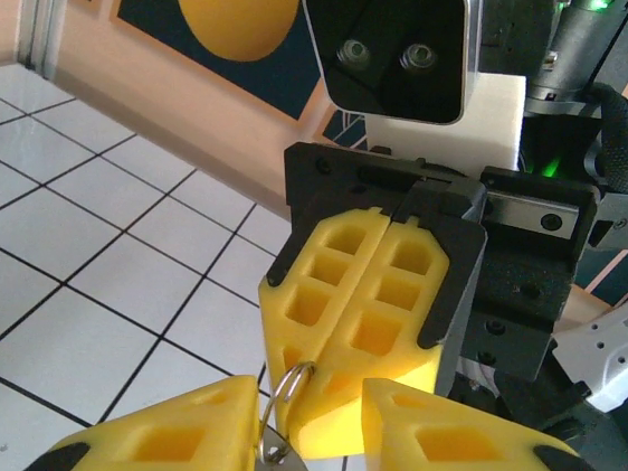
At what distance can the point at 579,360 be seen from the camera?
394mm

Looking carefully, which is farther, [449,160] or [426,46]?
[449,160]

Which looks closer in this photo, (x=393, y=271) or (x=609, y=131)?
(x=393, y=271)

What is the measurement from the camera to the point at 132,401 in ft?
1.13

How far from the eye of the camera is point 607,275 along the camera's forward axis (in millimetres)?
703

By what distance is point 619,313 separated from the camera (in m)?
0.39

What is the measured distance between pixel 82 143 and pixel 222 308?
0.965 feet

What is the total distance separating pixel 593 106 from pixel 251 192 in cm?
55.8

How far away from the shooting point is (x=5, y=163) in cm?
46.8

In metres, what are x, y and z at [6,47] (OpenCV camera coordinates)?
(-0.455, -0.277, 0.637)

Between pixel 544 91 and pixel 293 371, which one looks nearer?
pixel 293 371

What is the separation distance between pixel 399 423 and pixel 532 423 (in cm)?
39.8

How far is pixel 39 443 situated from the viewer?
29.2 cm

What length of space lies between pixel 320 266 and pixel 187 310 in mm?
347

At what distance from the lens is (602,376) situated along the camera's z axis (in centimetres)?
37.6

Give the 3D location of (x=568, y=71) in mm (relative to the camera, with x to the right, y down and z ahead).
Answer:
(100, -65, 176)

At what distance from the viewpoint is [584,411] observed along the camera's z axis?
38.3cm
